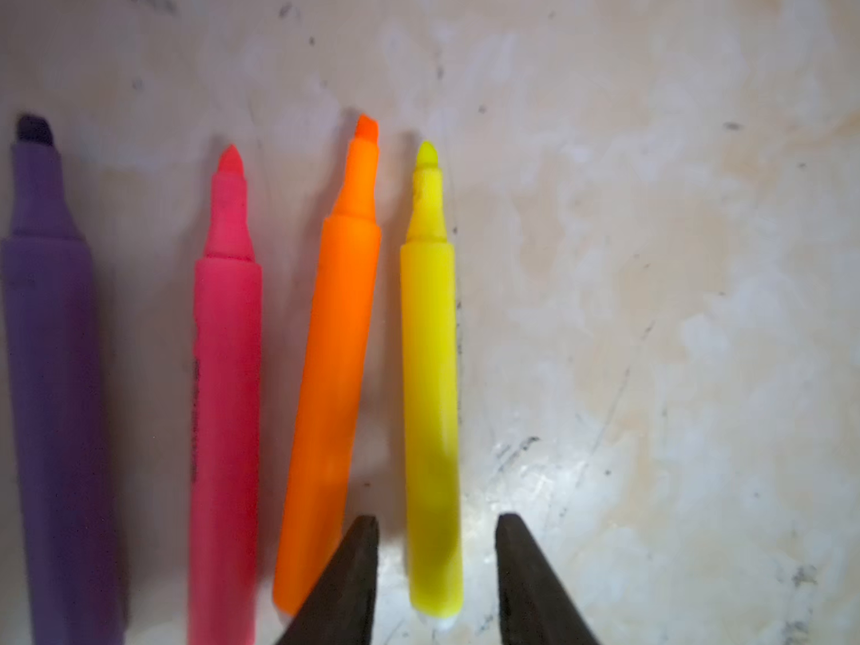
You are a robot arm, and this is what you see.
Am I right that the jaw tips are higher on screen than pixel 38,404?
No.
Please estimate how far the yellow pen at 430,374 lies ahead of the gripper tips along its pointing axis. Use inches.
Approx. 0.8 inches.
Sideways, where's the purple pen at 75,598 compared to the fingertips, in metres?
It's 0.081 metres to the left.
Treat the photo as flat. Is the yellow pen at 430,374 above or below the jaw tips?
The yellow pen at 430,374 appears above the jaw tips in the photo.
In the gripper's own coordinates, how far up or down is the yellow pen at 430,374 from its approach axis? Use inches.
Go 1.2 inches up.
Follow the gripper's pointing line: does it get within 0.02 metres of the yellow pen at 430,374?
No
